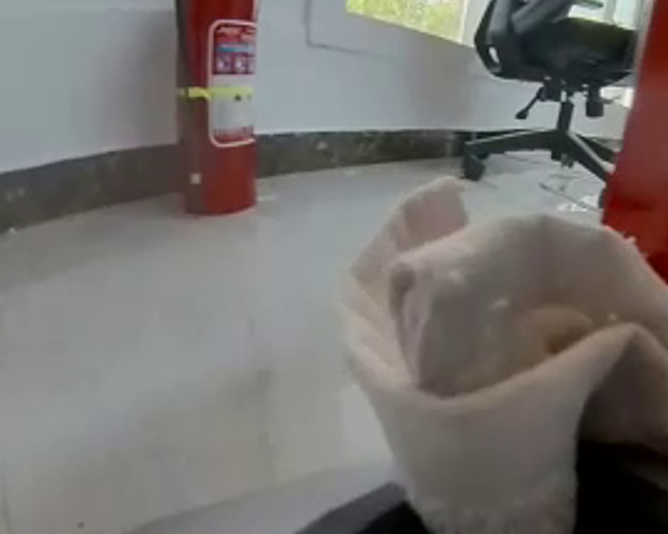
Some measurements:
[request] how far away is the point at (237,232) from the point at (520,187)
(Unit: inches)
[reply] About 27.5in.
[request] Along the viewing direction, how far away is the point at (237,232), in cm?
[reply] I'd estimate 60.9cm.
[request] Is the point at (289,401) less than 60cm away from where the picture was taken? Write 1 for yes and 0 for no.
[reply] 1
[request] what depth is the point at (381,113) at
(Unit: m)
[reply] About 0.995m from the camera.
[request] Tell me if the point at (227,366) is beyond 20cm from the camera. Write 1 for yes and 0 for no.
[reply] 1
